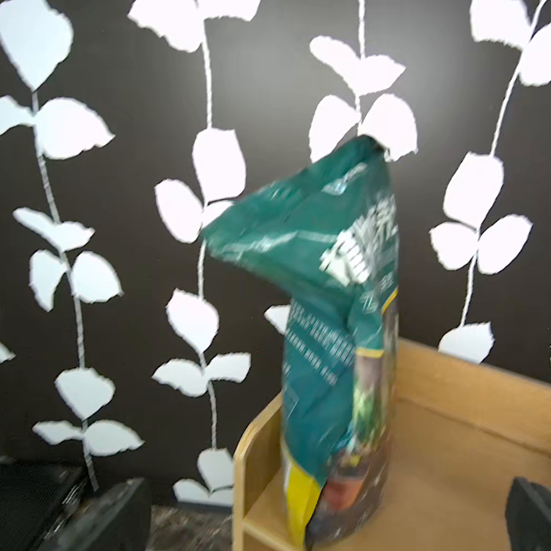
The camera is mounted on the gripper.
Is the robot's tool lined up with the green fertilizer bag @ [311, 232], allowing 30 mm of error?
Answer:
Yes.
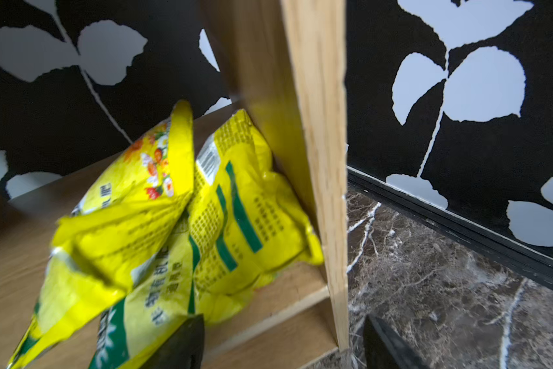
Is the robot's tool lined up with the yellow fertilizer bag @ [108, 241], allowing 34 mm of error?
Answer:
No.
